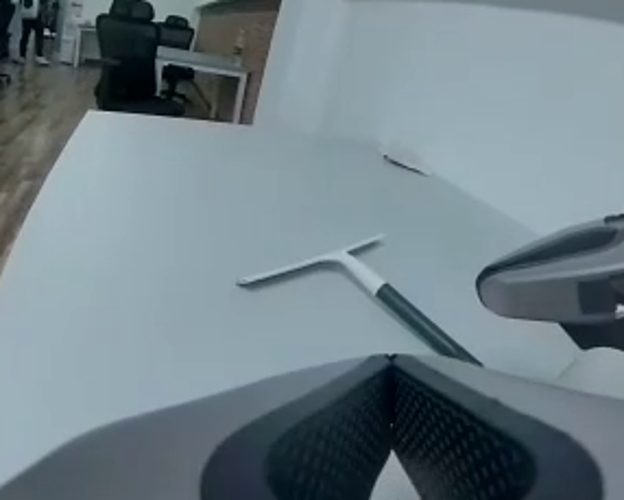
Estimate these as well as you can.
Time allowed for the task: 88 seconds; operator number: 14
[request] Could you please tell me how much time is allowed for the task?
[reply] 88 seconds
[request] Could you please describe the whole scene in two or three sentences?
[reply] A T-shaped tool with a white head and a dark handle lies on a large white table, with the grey jaws of a gripper in the foreground. Another grey device is partly visible at the right edge. Behind the table are black office chairs, another desk, a wooden floor and part of a person in the far corner.
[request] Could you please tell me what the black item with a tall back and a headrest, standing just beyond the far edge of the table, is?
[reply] It is a black office chair.
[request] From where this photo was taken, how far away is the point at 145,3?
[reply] About 2021 millimeters
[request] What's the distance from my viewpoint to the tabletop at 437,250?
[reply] About 539 millimeters
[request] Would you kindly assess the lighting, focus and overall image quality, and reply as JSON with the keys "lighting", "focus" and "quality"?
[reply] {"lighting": "soft and fairly even, with a cool tint", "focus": "slightly soft, with a blurry background", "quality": "low to moderate"}
